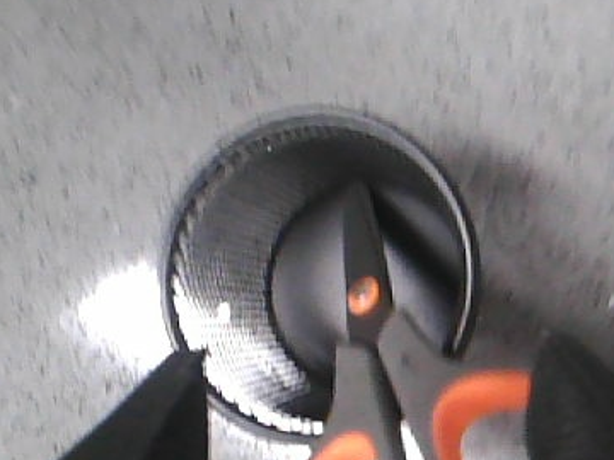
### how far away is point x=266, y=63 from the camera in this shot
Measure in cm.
34.1 cm

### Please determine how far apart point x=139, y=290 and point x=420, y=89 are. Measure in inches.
5.4 in

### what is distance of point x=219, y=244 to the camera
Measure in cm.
27.1 cm

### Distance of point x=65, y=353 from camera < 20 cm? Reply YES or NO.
NO

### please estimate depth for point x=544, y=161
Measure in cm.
30.8 cm

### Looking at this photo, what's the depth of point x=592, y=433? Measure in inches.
3.4 in

